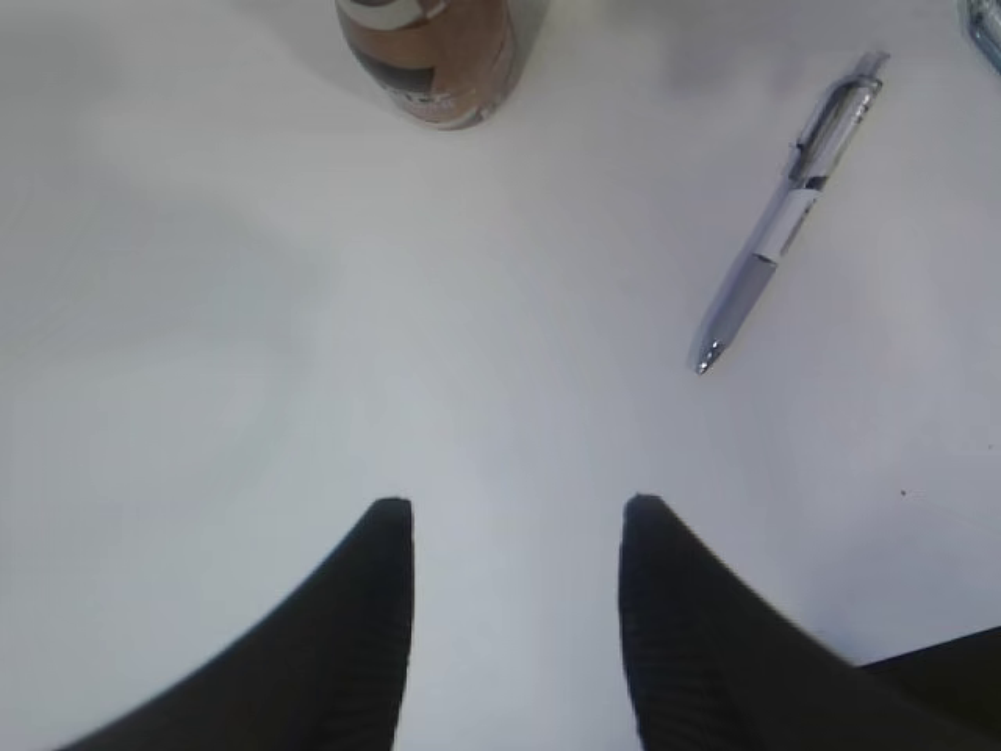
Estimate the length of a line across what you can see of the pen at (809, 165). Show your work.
Physical size ~ 14.6 cm
Opposite edges: (697, 361), (874, 53)
Apparent size = sqrt((874 - 697)**2 + (361 - 53)**2) = 355 px
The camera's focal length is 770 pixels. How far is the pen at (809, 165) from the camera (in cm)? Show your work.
Depth = focal length * physical size / apparent size = 770 * 14.6 / 355 = 31.7 cm
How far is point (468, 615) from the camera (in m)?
0.360
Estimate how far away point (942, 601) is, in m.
0.339
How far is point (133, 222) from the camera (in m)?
0.358
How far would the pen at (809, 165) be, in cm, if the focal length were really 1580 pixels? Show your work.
Depth = focal length * physical size / apparent size = 1580 * 14.6 / 355 = 65.0 cm
